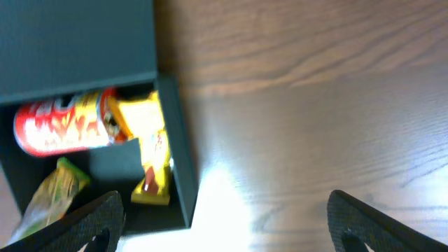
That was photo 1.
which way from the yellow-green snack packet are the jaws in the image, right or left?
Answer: right
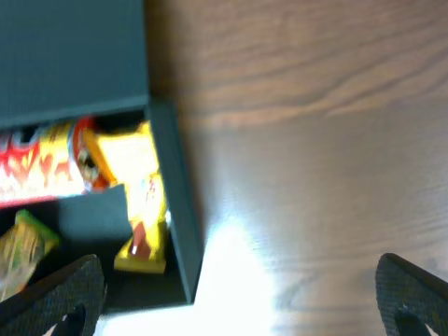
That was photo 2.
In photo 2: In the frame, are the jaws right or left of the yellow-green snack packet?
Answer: right
